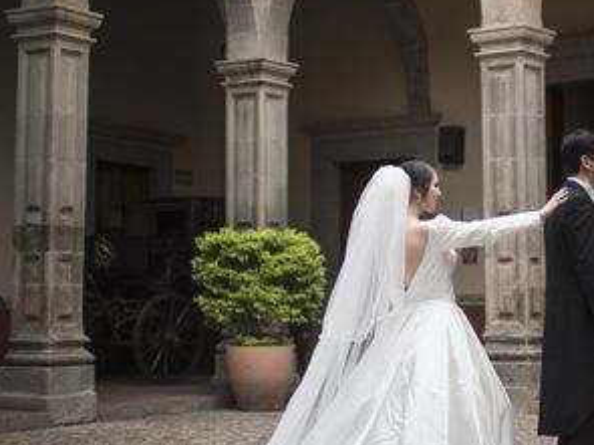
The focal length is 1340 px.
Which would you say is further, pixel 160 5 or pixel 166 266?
pixel 160 5

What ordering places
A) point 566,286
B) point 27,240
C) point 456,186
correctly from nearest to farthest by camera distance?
1. point 566,286
2. point 27,240
3. point 456,186

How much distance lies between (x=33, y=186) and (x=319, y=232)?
5.15m

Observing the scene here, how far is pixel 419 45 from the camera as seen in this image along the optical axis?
1333cm

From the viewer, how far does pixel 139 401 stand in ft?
32.7

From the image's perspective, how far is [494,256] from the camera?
973 centimetres

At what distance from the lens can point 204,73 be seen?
580 inches

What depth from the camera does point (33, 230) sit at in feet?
30.4

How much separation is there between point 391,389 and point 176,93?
1028 centimetres

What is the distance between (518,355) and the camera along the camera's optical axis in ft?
31.5

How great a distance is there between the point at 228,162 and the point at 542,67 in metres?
2.74

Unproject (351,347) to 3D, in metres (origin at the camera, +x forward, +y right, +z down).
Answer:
(4.70, 0.19, 0.43)

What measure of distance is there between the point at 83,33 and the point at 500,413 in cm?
580

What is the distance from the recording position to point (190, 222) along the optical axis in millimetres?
12340

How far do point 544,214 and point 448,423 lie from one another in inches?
34.9

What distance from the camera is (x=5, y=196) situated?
1264 centimetres

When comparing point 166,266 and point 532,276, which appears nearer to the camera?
point 532,276

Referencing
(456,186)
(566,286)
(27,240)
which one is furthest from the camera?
(456,186)

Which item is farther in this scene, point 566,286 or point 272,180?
point 272,180

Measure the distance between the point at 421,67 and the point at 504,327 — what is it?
4.30m

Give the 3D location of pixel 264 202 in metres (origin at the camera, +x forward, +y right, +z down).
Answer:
(10.95, -0.26, -0.17)

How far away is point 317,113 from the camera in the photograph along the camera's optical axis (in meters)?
14.2

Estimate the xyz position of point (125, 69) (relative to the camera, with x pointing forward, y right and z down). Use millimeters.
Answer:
(13834, -1746, -1570)
